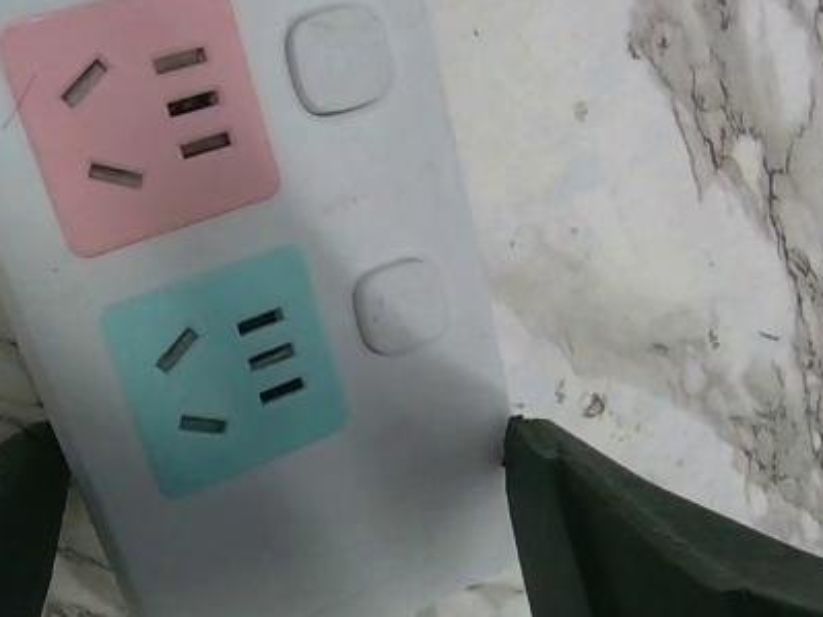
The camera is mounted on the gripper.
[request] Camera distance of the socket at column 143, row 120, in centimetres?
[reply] 11.7 centimetres.
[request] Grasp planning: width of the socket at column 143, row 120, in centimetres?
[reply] 3.3 centimetres.
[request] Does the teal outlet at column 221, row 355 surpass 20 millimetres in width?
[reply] Yes.
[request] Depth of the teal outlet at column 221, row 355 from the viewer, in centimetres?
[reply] 12.8 centimetres.
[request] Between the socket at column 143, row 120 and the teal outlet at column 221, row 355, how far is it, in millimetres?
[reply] 37 millimetres.
